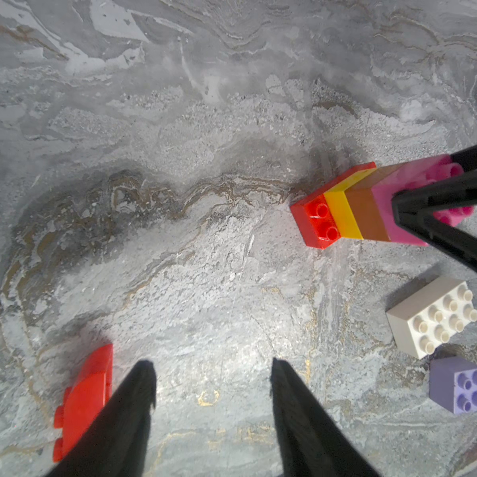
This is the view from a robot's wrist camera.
In this image, how far are the gripper's fingertips from the tipped red brick located at 85,397? Roughly is fine.
Answer:
0.08 meters.
